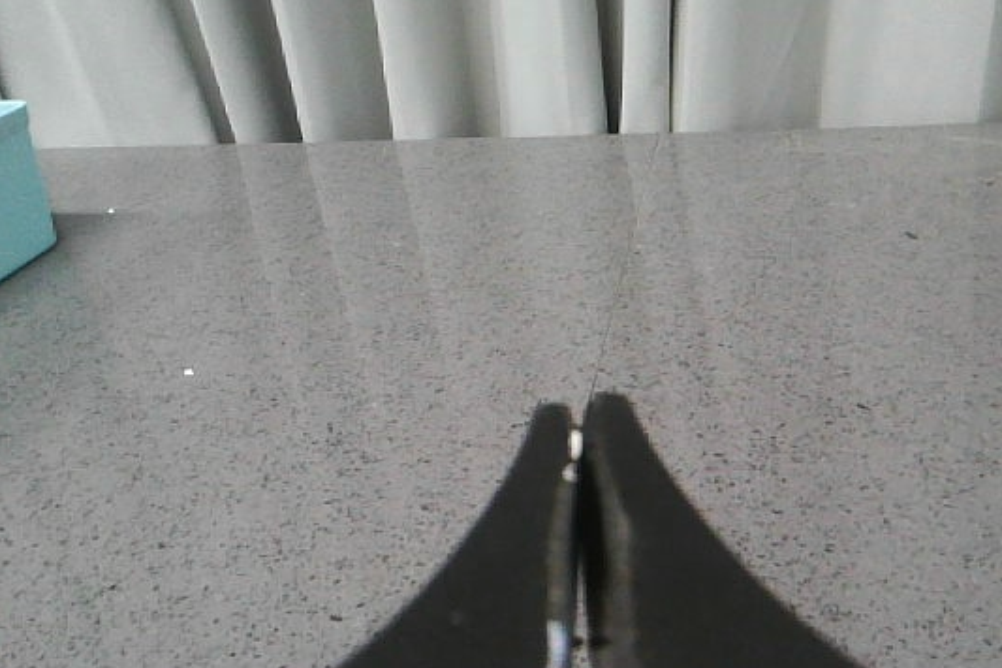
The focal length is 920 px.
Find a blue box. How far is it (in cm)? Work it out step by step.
Location: (15, 219)
Edge pixels: (18, 102), (18, 268)
Apparent size = 268 - 102 = 166 px
Real size ≈ 10.9 cm
Distance from the camera = focal length * real size / apparent size = 920 * 10.9 / 166 = 60.4 cm
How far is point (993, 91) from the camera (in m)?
0.70
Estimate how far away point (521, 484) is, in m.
0.09
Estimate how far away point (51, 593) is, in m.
0.36
